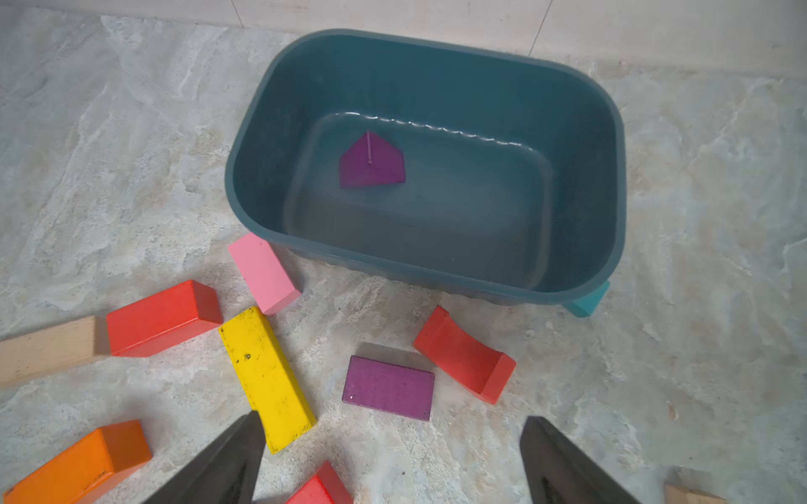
<question>Of the purple brick at (388, 387) and the teal oblong plastic storage bin at (500, 224), which would the gripper's fingertips have to travel farther to reach?</question>
<answer>teal oblong plastic storage bin</answer>
<question>Does the gripper lie to the right of the purple cube at (371, 163) in the frame?</question>
<answer>Yes</answer>
<question>With respect to the picture, does the purple brick at (388, 387) head down or up to reach the purple cube at (371, 163)?</question>
<answer>up</answer>
